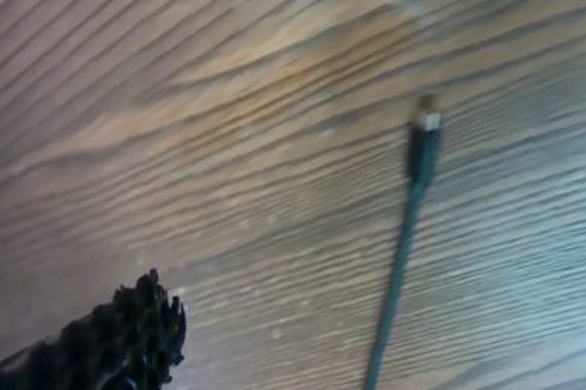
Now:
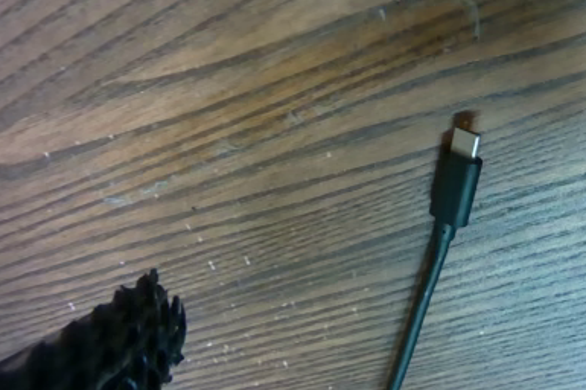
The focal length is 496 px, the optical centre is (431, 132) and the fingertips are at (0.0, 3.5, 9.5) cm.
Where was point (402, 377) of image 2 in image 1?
[392, 314]
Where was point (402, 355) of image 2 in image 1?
[390, 296]
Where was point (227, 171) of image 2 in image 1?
[252, 149]
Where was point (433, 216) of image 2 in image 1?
[409, 178]
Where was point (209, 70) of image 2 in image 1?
[235, 73]
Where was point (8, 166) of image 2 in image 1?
[93, 152]
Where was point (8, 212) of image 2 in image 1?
[93, 188]
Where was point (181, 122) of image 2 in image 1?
[218, 112]
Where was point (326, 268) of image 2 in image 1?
[331, 223]
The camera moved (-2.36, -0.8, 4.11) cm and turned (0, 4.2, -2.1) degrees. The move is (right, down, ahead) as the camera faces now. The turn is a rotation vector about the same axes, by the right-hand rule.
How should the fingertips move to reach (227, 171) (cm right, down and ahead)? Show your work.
In image 1: (252, 149)
Lens distortion: small
Without the rotation = (252, 149) rotated by (0, -4.2, 2.1) degrees = (209, 142)
Disparity in y = 142 - 171 = -29 px
Pixels from centre = 142 - 132 = 10 px
Depth = (focal length × move down - pixels from centre × move ahead) / disparity = (496 × (-0.8) - 10 × 4.11) / (-29) = (-396.8 - 41.1) / (-29) = -437.9 / (-29) = 15.1 cm
Right of the camera = (x - centre x) × depth / focal length = (227 - 431) × 15.1 / 496 = -6.2 cm
Down from the camera = (y - centre y) × depth / focal length = (171 - 132) × 15.1 / 496 = 1.2 cm
Offset = (right, down, depth) - fingertips = (-6.2, 1.2, 15.1) - (0.0, 3.5, 9.5) = (-6.2, -2.3, 5.6) cm
Between the fingers? no
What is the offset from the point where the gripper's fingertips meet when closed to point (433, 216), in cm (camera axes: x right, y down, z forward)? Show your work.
In image 1: (409, 178)
Lens distortion: small
Without the rotation = (409, 178) rotated by (0, -4.2, 2.1) degrees = (371, 177)
Disparity in x = 371 - 433 = -62 px
Pixels from centre = 371 - 431 = -60 px
Depth = (focal length × move right - pixels from centre × move ahead) / disparity = (496 × (-2.36) - (-60) × 4.11) / (-62) = (-1170.56 - (-246.6)) / (-62) = -923.96 / (-62) = 14.9 cm
Right of the camera = (x - centre x) × depth / focal length = (433 - 431) × 14.9 / 496 = 0.1 cm
Down from the camera = (y - centre y) × depth / focal length = (216 - 132) × 14.9 / 496 = 2.5 cm
Offset = (right, down, depth) - fingertips = (0.1, 2.5, 14.9) - (0.0, 3.5, 9.5) = (0.1, -1.0, 5.4) cm
Between the fingers? no
